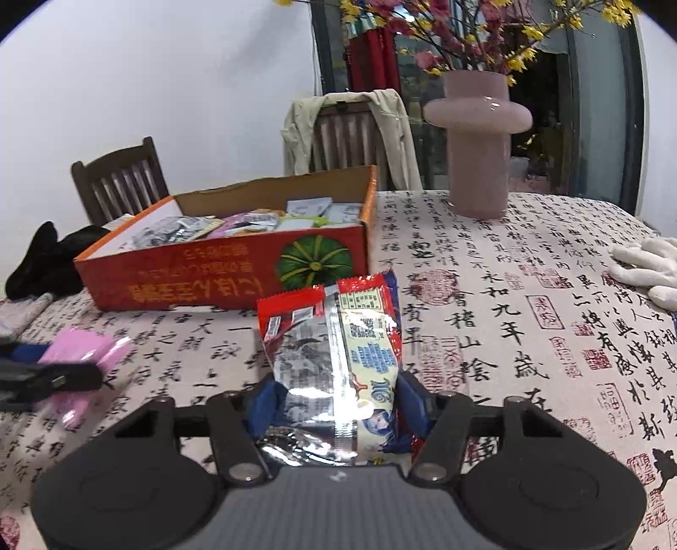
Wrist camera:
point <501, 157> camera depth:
330 millimetres.
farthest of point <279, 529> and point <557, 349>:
Point <557, 349>.
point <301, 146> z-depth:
1104 millimetres.
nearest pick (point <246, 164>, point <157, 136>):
Point <157, 136>.
